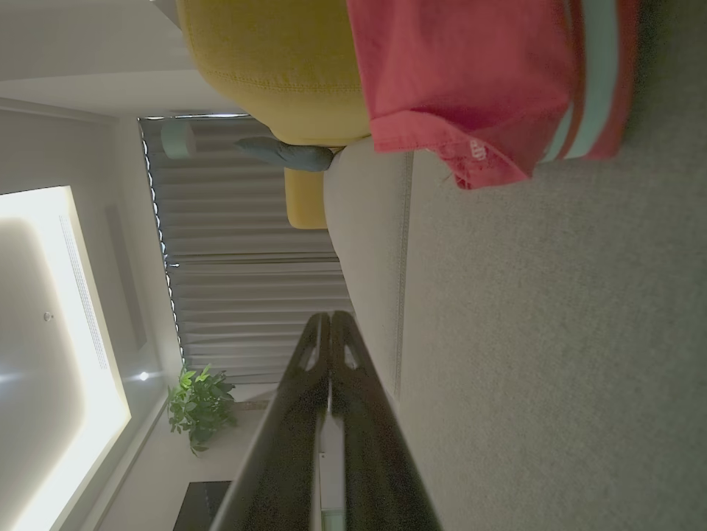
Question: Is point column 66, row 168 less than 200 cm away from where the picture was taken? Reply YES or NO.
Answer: NO.

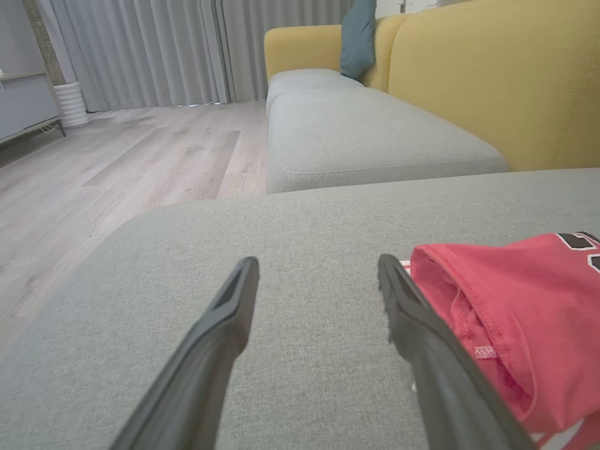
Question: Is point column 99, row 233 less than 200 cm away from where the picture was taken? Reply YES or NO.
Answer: YES.

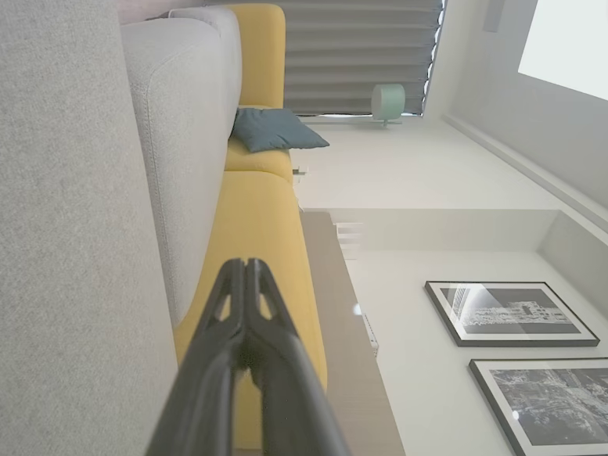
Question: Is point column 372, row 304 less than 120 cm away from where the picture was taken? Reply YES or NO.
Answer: NO.

